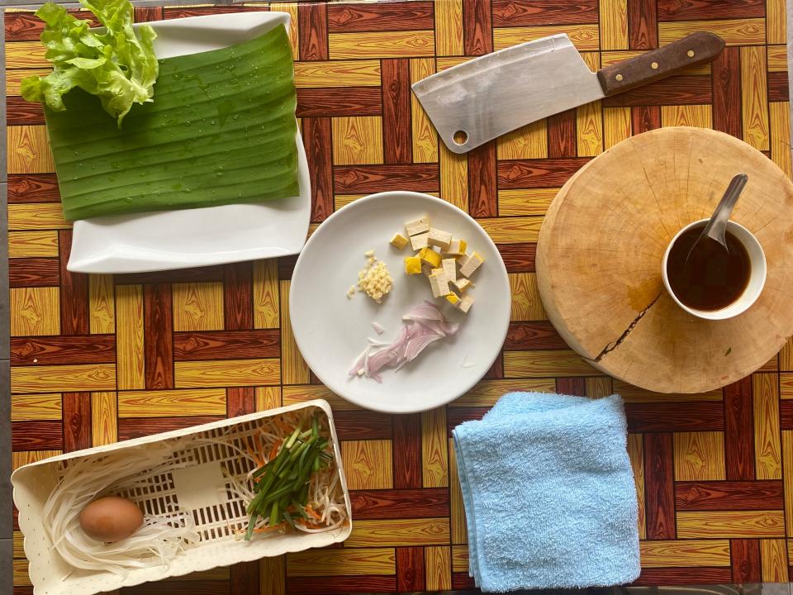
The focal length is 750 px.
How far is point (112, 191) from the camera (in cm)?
71.3
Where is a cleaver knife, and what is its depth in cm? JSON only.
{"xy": [539, 83], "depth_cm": 71.7}
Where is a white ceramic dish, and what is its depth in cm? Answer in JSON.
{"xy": [198, 223], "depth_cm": 72.1}
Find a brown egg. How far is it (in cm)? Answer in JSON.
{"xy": [111, 519], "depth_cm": 68.4}
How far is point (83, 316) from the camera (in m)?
0.734
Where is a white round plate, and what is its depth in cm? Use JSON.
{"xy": [355, 316], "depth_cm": 71.9}
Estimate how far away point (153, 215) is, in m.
0.720
